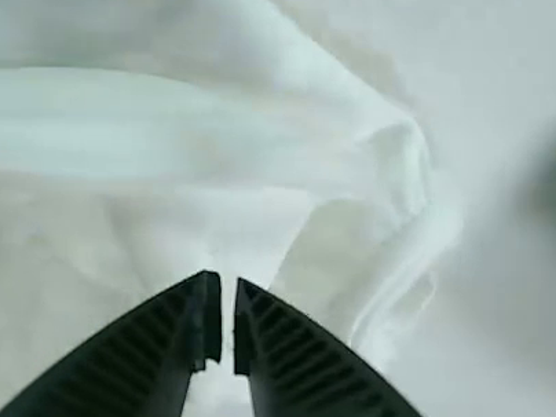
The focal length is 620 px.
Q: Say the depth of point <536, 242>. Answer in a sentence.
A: Seen from the camera, point <536, 242> lies at a depth of 19.2 cm.
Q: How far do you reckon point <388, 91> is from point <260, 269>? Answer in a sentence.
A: The real-world distance between point <388, 91> and point <260, 269> is approximately 6.6 cm.
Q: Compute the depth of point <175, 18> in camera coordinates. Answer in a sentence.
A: In this image, the depth of point <175, 18> is roughly 16.3 cm.
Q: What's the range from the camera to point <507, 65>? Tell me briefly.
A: Point <507, 65> appears at a camera distance of 17.0 cm.
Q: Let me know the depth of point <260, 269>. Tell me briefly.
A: The range from the camera to point <260, 269> is 19.2 cm.
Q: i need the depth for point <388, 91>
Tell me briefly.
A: The photo places point <388, 91> at a depth of 17.2 cm.
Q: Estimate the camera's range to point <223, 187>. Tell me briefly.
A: The scene depth at point <223, 187> is 17.9 cm.
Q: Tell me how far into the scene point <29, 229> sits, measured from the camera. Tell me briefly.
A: The z-distance from the camera to point <29, 229> is 18.9 cm.
